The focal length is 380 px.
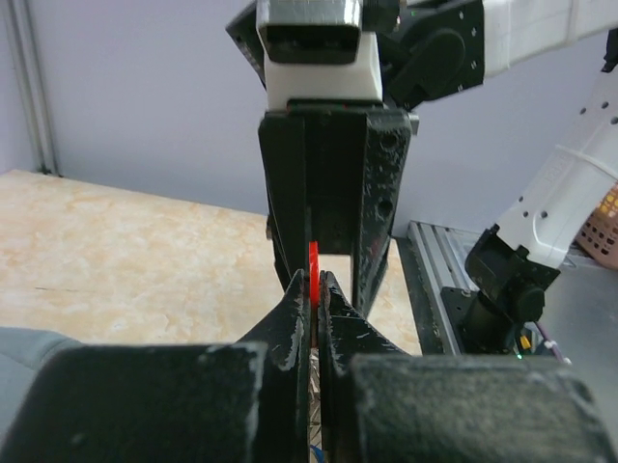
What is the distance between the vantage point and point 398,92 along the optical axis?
0.25 m

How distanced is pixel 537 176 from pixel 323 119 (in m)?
0.32

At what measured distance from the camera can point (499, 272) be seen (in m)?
0.41

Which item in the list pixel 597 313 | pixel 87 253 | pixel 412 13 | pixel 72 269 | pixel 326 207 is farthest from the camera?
pixel 597 313

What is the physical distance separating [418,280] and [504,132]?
0.31 metres

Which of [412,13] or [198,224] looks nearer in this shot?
[412,13]

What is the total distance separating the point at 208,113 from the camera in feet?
2.22

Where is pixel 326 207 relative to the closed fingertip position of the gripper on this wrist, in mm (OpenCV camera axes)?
(6, -33, 66)

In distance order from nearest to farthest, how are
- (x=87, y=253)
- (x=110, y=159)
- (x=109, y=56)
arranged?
(x=87, y=253) < (x=109, y=56) < (x=110, y=159)

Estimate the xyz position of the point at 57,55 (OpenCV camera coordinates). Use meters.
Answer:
(-0.444, -0.306, 0.645)

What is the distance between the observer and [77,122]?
2.303 ft

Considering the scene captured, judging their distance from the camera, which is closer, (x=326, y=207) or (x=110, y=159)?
(x=326, y=207)

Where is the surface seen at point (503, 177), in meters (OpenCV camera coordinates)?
(0.355, -0.103, 0.701)

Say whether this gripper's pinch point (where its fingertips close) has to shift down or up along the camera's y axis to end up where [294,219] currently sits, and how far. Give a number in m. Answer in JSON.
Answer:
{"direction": "up", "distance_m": 0.025}

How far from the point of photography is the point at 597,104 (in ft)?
1.14

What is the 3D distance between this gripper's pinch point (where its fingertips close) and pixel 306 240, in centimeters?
4.5

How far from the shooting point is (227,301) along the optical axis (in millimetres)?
479

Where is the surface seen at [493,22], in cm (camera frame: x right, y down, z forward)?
(11.9, -13.9, 24.7)

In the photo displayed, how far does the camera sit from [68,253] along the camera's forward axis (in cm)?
50.6

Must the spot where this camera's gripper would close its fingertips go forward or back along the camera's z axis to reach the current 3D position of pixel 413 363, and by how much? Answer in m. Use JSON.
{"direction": "back", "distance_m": 0.115}

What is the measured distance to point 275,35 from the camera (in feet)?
0.50

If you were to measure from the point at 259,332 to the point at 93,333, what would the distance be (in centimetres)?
39.4

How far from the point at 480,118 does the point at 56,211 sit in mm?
713

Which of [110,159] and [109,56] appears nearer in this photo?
[109,56]

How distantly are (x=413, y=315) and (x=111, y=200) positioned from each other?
52.9cm

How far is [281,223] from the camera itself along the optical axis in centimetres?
19.0

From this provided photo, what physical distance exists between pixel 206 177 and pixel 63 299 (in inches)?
14.35
